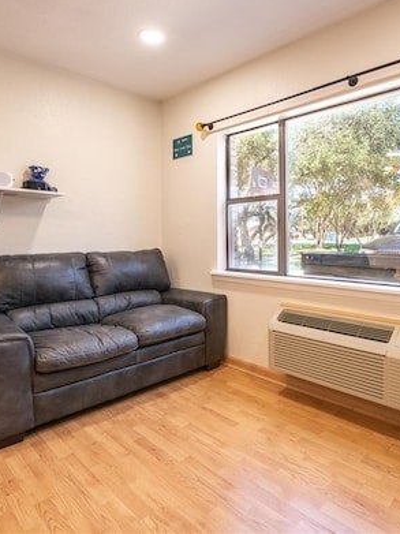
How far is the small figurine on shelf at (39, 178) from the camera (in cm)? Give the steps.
Edge pixels: (21, 186), (55, 187)
Physical size ~ 26.8 cm
Size in the image = sqrt((55 - 21)**2 + (187 - 186)**2) = 34 px
Focal length ~ 350 px
Distance from the camera = focal length * physical size / size in the image = 350 * 26.8 / 34 = 275.9 cm
